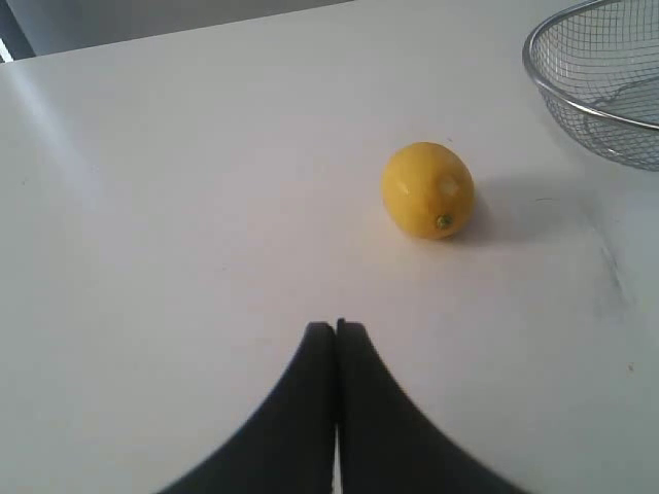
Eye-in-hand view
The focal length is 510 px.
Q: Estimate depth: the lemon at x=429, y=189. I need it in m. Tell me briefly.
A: The lemon at x=429, y=189 sits 0.282 m from the camera.
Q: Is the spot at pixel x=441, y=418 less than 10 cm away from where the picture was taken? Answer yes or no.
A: No
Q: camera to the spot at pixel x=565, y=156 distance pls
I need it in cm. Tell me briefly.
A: Relative to the camera, the spot at pixel x=565, y=156 sits at a depth of 36.5 cm.
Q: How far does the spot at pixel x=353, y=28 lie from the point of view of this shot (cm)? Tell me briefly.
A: The camera sees the spot at pixel x=353, y=28 at a depth of 58.5 cm.
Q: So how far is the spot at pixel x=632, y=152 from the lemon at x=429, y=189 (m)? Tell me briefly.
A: The spot at pixel x=632, y=152 and the lemon at x=429, y=189 sit about 0.161 m from each other.
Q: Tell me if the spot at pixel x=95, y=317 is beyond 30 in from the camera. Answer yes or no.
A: No
